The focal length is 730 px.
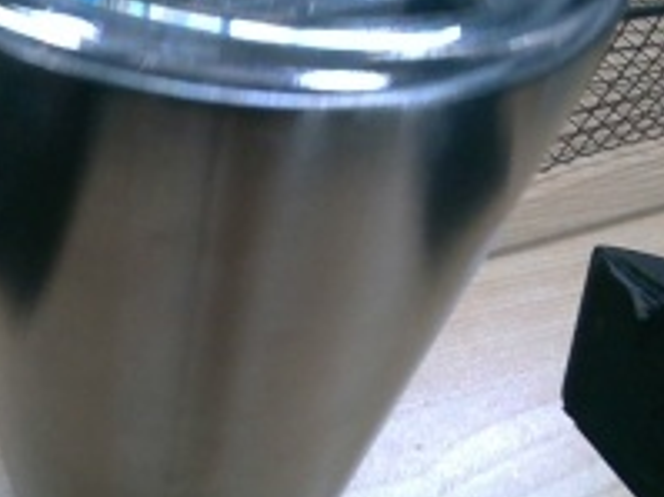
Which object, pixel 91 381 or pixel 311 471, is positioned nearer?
pixel 91 381

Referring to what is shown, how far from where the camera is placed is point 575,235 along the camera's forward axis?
11.92 inches

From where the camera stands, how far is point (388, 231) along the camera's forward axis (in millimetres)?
83

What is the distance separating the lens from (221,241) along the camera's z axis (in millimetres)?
76

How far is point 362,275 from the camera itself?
8.7 cm

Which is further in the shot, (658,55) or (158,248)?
(658,55)

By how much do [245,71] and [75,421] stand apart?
0.066 meters

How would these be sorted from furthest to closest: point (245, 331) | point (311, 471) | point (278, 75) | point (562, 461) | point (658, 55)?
point (658, 55) > point (562, 461) > point (311, 471) > point (245, 331) > point (278, 75)

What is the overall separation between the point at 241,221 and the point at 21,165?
0.077 ft

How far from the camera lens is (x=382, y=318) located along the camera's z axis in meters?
0.097

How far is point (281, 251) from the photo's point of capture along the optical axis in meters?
0.078

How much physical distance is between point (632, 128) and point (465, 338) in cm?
16.1

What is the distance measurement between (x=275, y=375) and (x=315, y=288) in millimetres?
17

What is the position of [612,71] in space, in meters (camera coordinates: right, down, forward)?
(0.134, -0.086, 0.388)

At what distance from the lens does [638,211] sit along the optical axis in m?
0.321

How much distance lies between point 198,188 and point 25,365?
4.8cm

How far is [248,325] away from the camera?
0.284ft

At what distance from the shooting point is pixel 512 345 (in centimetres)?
25.9

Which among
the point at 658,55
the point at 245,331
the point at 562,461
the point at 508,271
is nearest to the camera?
the point at 245,331

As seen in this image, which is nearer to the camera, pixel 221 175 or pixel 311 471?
pixel 221 175

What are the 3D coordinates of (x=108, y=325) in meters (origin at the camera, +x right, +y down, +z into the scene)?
(-0.027, 0.009, 0.086)

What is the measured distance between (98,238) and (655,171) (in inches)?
12.27

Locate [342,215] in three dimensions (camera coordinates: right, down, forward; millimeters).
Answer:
(1, -3, 77)
